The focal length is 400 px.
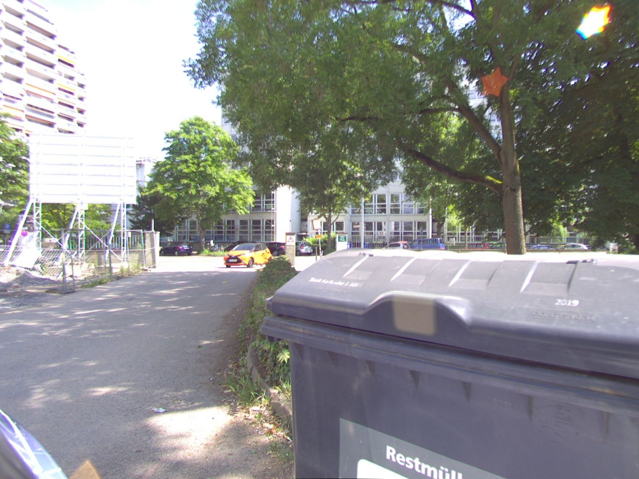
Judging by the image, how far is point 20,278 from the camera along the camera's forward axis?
15.6 metres

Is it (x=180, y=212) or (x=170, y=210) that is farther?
(x=180, y=212)

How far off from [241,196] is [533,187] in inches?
1262

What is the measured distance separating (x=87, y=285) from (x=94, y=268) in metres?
4.64

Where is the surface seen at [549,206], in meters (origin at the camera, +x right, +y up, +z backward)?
(8.21, 1.16, -13.90)

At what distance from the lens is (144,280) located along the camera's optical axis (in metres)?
16.6

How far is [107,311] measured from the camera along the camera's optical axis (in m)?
9.28

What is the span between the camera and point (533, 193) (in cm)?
1274

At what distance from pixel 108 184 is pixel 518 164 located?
64.9 ft

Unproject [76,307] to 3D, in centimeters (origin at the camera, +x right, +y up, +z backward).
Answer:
(-600, -164, -1015)

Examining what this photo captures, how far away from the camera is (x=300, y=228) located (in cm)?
5732

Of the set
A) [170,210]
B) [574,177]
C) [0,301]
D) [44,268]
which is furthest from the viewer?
[170,210]

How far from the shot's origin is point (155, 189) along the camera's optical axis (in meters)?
38.2

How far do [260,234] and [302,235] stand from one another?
7197 millimetres

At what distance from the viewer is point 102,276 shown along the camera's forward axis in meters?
15.8

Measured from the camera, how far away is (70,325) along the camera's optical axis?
304 inches

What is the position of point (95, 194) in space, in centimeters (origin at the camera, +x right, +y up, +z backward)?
(-1169, 231, -2132)

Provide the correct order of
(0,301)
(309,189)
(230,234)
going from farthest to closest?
1. (230,234)
2. (309,189)
3. (0,301)

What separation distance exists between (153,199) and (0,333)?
39387 millimetres

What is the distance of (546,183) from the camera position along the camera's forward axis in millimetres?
13041

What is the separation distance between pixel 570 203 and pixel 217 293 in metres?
11.8

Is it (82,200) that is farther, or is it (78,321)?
(82,200)

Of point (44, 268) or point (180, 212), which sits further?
point (180, 212)
